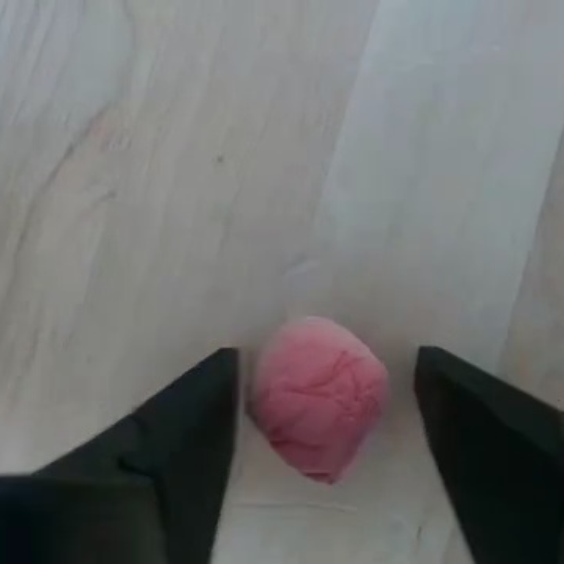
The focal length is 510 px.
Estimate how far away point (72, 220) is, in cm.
11.5
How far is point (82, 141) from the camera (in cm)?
11.5
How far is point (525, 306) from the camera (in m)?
0.103
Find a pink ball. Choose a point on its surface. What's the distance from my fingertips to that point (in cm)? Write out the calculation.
Where the fingertips would meet: pixel (333, 375), depth ≈ 11.0 cm
Pink ball: pixel (318, 392), depth ≈ 8.4 cm
Forward = object depth - fingertip depth = 8.4 - 11.0 = -2.6 cm
Right of the fingertips ≈ -0.5 cm
Down from the fingertips ≈ -0.1 cm
Total distance = √(forward² + right² + down²) = √((-2.6)² + (-0.5)² + (-0.1)²) = 2.6 cm
